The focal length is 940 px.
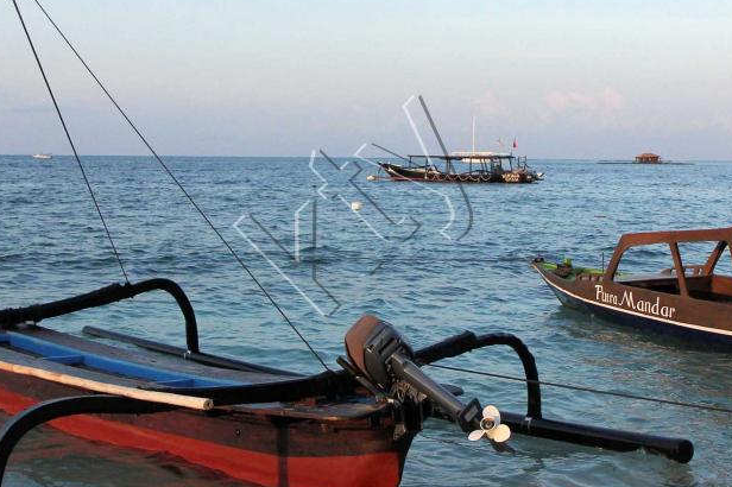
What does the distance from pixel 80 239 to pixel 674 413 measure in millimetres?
27686

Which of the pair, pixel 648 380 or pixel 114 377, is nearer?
pixel 114 377

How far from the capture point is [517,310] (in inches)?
817

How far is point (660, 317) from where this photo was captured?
53.9 ft

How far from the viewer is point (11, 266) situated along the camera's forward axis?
89.2 feet

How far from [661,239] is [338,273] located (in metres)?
12.8

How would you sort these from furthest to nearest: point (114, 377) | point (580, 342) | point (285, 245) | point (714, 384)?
1. point (285, 245)
2. point (580, 342)
3. point (714, 384)
4. point (114, 377)

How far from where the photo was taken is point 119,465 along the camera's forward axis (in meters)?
9.67

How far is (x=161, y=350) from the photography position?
11.6 meters

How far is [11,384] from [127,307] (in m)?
10.4

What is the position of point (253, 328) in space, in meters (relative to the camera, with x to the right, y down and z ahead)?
(-2.18, 1.65, 18.41)

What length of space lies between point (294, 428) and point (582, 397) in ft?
20.4

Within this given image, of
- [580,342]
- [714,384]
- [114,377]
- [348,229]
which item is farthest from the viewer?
[348,229]

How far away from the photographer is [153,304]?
21.2 meters

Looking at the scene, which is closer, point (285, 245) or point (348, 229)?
point (285, 245)

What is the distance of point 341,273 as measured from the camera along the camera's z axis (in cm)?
2764

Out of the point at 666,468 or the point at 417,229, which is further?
the point at 417,229

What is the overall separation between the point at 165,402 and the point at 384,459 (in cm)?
185

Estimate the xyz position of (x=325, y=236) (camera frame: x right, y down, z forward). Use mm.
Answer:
(-1794, -294, 41304)

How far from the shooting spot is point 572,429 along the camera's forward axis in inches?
385

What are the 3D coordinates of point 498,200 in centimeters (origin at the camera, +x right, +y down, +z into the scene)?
(1030, -338, 7311)

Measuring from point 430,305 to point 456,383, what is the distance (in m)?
7.98

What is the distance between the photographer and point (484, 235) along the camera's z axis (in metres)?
41.9
